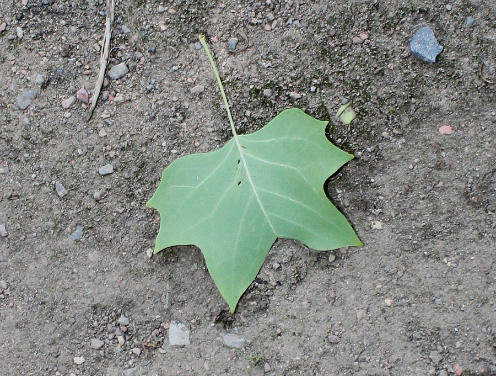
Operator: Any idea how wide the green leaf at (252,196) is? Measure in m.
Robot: Approximately 0.127 m.
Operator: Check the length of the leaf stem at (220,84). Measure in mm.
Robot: My estimate is 71 mm.
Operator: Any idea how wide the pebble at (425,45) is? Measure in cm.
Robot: Roughly 1.7 cm.
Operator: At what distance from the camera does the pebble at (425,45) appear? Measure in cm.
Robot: About 41.4 cm.
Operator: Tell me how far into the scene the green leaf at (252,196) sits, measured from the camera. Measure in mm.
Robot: 403 mm, roughly.
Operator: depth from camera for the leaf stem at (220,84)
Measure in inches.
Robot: Roughly 16.7 in.
